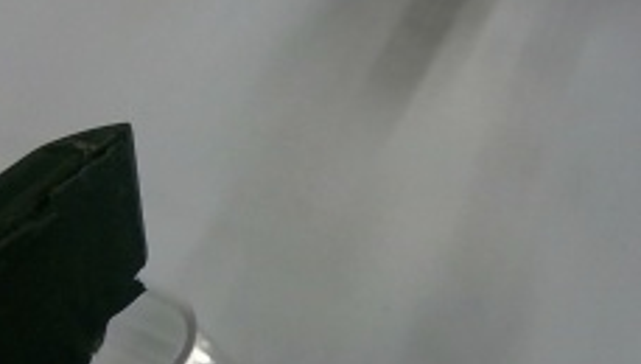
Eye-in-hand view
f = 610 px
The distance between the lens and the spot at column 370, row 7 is 329 mm.
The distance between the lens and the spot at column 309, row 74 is 311 mm.
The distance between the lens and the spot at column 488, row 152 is 278 mm.
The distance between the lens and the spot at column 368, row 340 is 246 mm.
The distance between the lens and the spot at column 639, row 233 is 251 mm.
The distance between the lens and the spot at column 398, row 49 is 312 mm.
